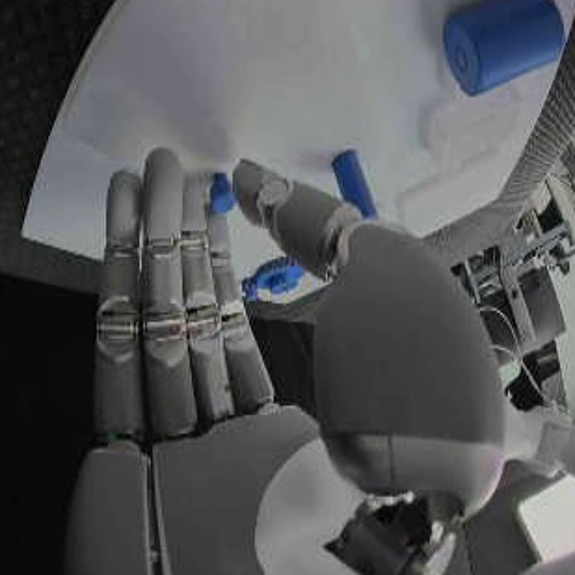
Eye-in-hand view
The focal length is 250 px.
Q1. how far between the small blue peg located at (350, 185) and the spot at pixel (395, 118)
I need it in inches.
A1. 1.9

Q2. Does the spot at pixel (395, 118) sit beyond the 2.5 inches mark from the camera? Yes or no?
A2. Yes

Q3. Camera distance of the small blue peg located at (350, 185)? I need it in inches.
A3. 5.4

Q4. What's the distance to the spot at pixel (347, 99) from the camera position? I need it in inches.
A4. 4.6

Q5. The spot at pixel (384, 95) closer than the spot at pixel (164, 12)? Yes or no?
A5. No

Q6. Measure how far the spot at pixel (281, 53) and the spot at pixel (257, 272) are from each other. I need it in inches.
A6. 8.1

